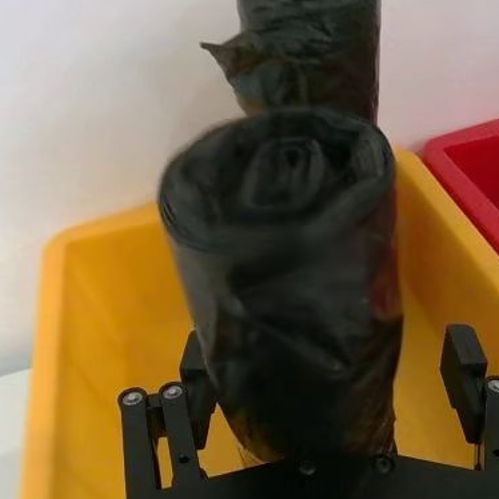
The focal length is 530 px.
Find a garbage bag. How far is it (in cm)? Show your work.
Pixel: (306, 48)
Endpoints: (234, 36), (378, 47)
Size in pixels = √((378 - 234)² + (47 - 36)²) = 144 px
Physical size ≈ 4.4 cm
Depth = focal length · physical size / size in pixels = 530 · 4.4 / 144 = 16.2 cm
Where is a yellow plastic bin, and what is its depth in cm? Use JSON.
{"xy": [112, 323], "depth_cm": 26.9}
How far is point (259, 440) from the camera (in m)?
0.128
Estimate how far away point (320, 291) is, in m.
0.093
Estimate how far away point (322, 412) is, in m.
0.117
